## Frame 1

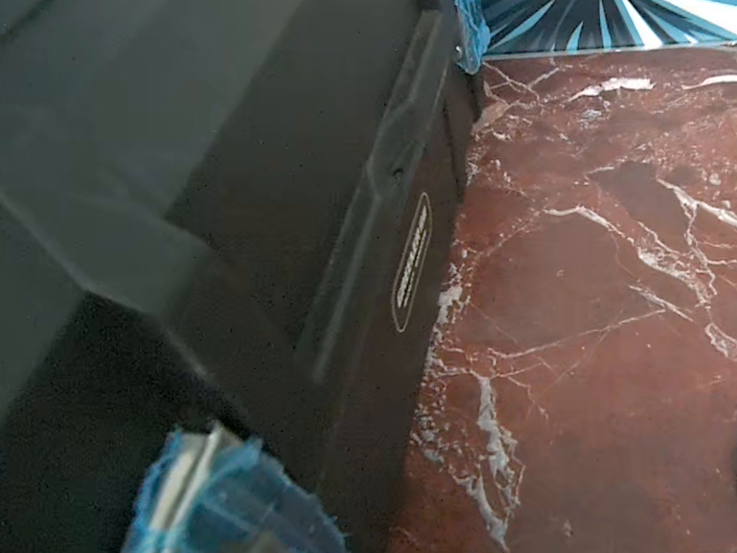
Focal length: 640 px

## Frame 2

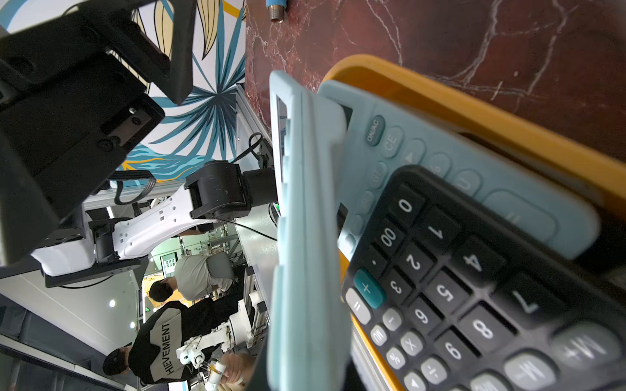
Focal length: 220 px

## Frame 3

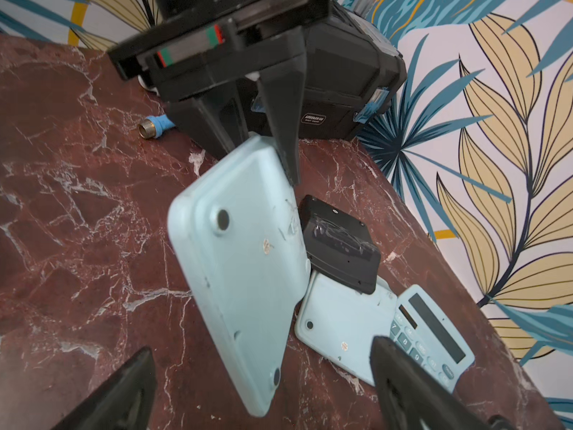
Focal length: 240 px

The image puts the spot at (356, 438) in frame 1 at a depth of 20.8 cm.
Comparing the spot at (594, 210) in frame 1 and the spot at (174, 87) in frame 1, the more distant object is the spot at (594, 210) in frame 1.
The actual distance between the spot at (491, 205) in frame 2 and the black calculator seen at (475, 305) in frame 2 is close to 3.9 cm.
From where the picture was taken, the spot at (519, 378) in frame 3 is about 47.4 cm away.
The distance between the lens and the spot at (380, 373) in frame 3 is 9.4 cm.
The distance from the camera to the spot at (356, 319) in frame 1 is 19.1 cm.
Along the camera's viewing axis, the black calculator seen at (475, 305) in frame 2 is 9.1 cm out.
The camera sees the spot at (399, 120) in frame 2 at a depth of 12.1 cm.
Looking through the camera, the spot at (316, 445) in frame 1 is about 17.1 cm away.
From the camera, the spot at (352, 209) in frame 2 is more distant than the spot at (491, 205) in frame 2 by 7.4 cm.
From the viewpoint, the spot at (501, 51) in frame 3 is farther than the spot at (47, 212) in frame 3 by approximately 24.7 cm.
